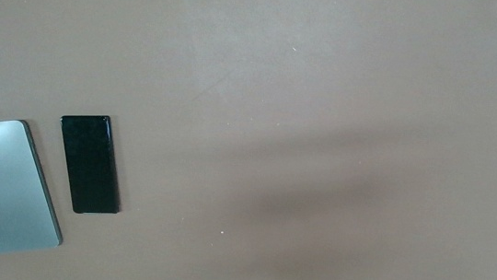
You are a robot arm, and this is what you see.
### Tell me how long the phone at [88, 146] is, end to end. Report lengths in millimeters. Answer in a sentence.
At its longest, the phone at [88, 146] measures roughly 155 millimeters.

